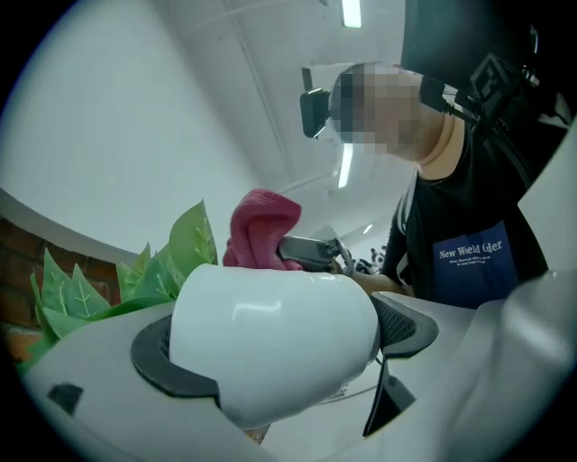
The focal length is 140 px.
is pixel (x=314, y=149) closer than 1m to the camera
Nope.
is the pot located at (x=270, y=338) closer than 0.023m to the camera
Nope.
is pixel (x=334, y=174) closer than 1m to the camera
Nope.
is pixel (x=298, y=152) closer than 3m to the camera
Yep.
is pixel (x=346, y=152) closer than 4m to the camera
Yep.
